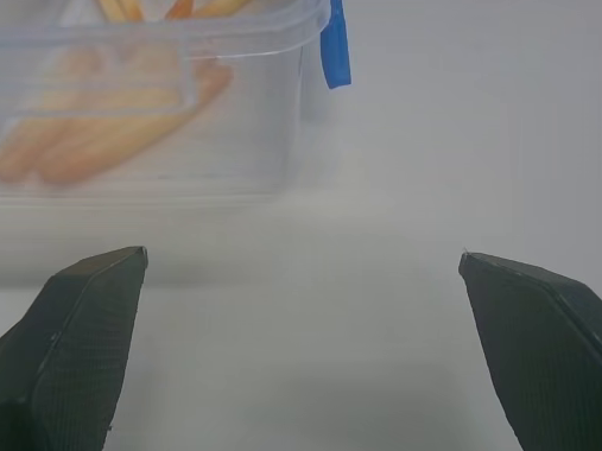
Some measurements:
Pixel [115, 288] or pixel [242, 298]: which one is nearer the camera?
a: pixel [115, 288]
b: pixel [242, 298]
a

Is pixel [258, 192] farther from the camera than pixel [81, 430]?
a: Yes
b: No
a

depth check: pixel [134, 165] beyond pixel [81, 297]?
a: No
b: Yes
b

From the camera, how far is pixel [184, 141]?
a: 17 cm
b: 31 cm
c: 10 cm
a

If I drew a straight line from pixel [134, 165] to pixel [81, 297], how long would it be?
a: 46 cm
b: 5 cm
c: 11 cm
d: 22 cm
c

how far between pixel [242, 298] and pixel [81, 430]
a: 7 cm
b: 15 cm
a

What's the distance between pixel [258, 192] and pixel [184, 141]?
a: 4 cm
b: 2 cm
a

